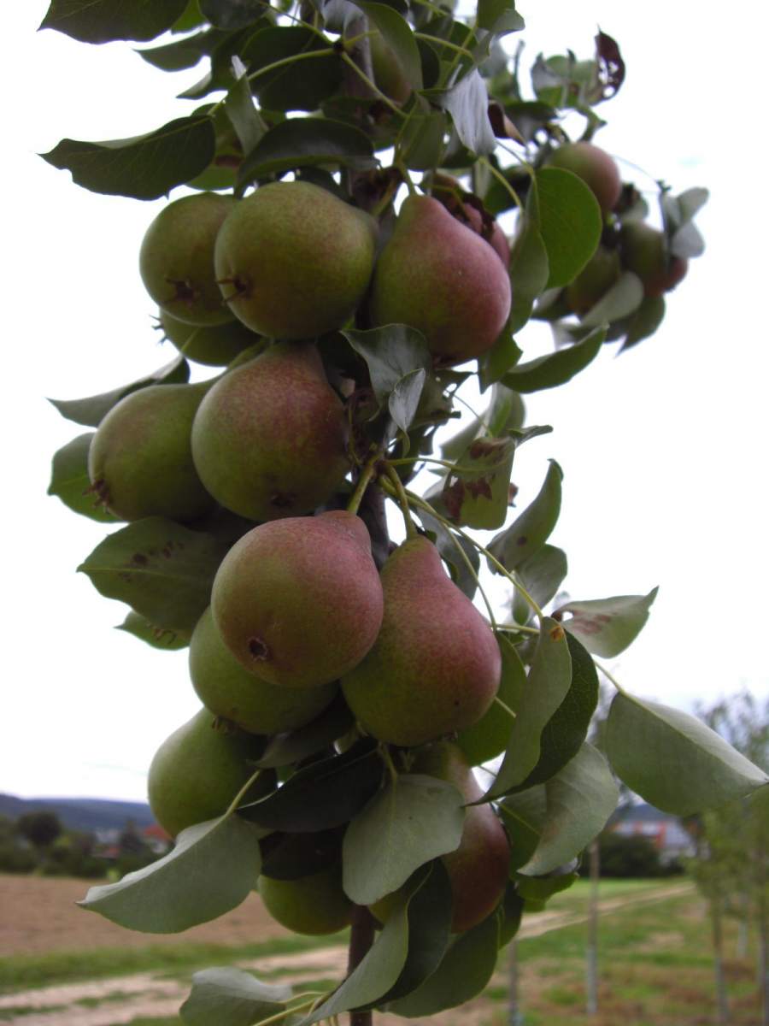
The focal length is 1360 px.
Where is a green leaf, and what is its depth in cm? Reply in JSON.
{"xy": [184, 879], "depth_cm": 56.1}
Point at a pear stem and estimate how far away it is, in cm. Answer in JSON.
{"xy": [402, 502], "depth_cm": 61.5}
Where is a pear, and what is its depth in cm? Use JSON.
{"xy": [424, 655], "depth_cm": 56.1}
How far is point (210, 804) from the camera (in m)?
0.62
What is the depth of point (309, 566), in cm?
53.9
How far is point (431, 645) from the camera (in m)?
0.56
